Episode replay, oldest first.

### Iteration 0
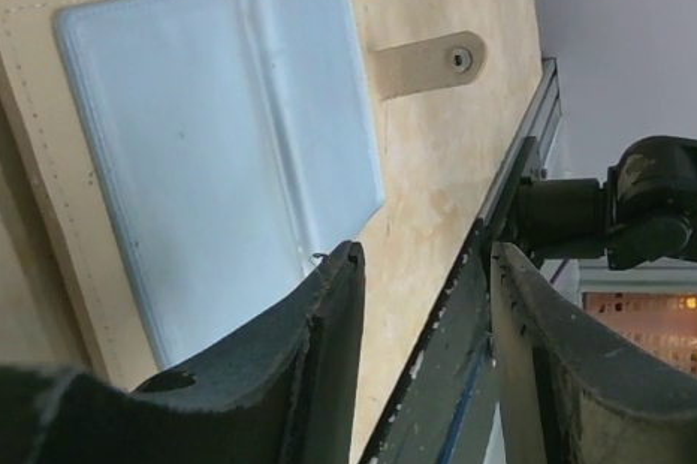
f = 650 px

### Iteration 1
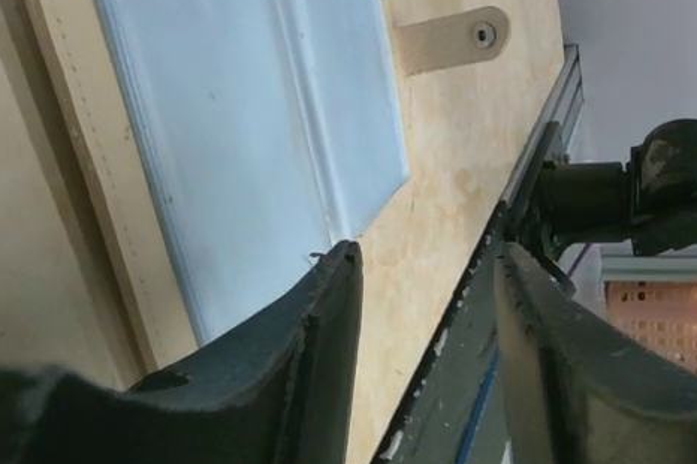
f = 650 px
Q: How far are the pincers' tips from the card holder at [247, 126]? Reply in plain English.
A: Roughly 0.060 metres.
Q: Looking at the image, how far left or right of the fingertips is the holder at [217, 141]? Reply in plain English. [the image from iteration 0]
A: About 0.054 metres to the left, I think.
